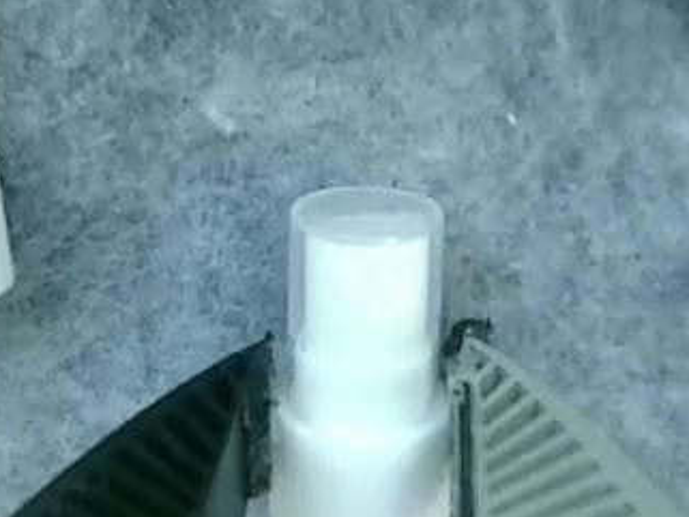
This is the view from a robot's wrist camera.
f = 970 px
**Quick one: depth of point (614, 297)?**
Depth: 12.6 centimetres.

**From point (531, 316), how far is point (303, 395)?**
3.2 centimetres or so.

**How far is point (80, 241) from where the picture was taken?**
I'd say 12.6 centimetres.

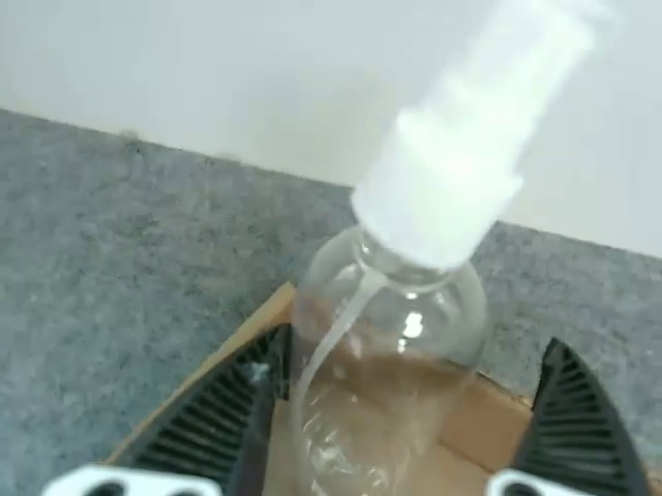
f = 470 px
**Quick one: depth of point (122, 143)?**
Depth: 27.4 centimetres.

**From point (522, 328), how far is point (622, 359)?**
3.9 centimetres or so.

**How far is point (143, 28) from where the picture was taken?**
I'd say 23.0 centimetres.

